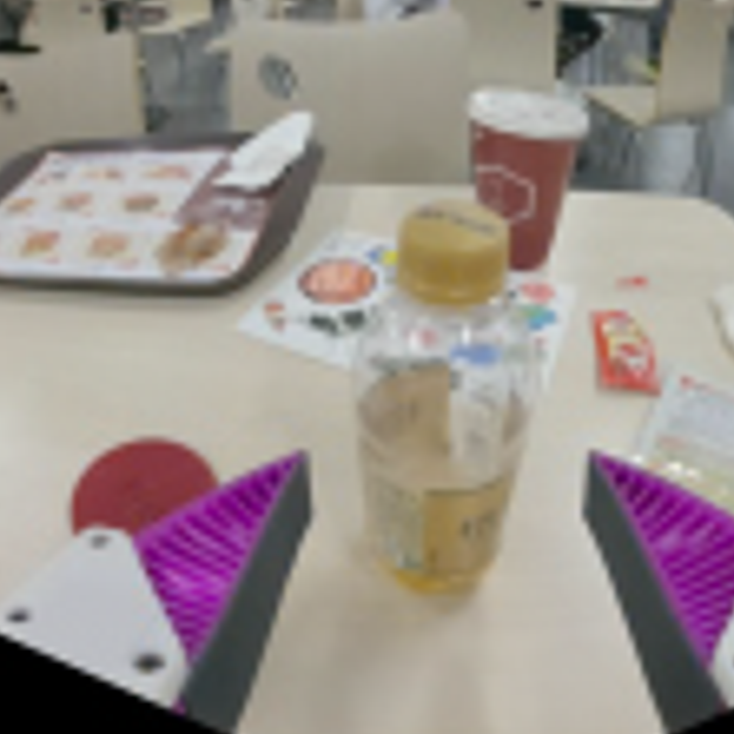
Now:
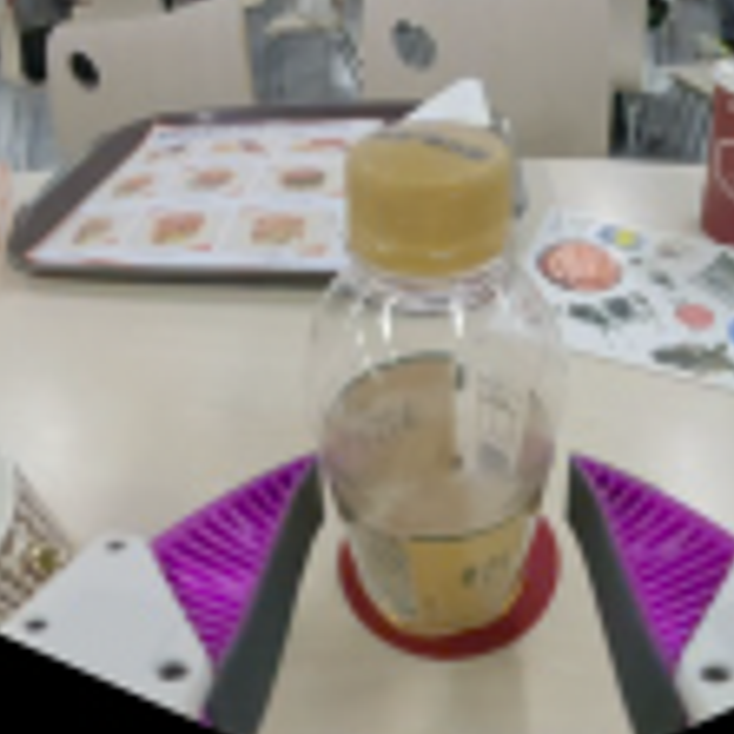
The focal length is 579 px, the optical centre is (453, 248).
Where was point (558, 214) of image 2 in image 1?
[338, 235]
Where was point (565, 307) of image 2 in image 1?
[306, 317]
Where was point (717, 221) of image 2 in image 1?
hidden
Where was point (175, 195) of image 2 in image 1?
[45, 215]
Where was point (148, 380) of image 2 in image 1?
out of view
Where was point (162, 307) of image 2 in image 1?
[16, 305]
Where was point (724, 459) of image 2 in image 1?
hidden
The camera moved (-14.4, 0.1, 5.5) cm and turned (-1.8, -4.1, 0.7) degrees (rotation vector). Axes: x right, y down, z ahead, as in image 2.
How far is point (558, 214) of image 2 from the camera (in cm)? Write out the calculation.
In image 1: (338, 235)
Lens distortion: small
Without the rotation = (338, 235) rotated by (1.8, 4.1, -0.7) degrees = (380, 218)
Disparity in x = 380 − 558 = -178 px
Pixels from centre = 380 − 453 = -73 px
Depth = (focal length × move right − pixels from centre × move ahead) / disparity = (579 × (-14.4) − (-73) × 5.5) / (-178) = (-8337.6 − (-401.5)) / (-178) = -7936.1 / (-178) = 44.6 cm
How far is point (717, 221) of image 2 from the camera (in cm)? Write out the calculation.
In image 1: hidden, so can't triangulate
Depth by eye ≈ 40.7 cm
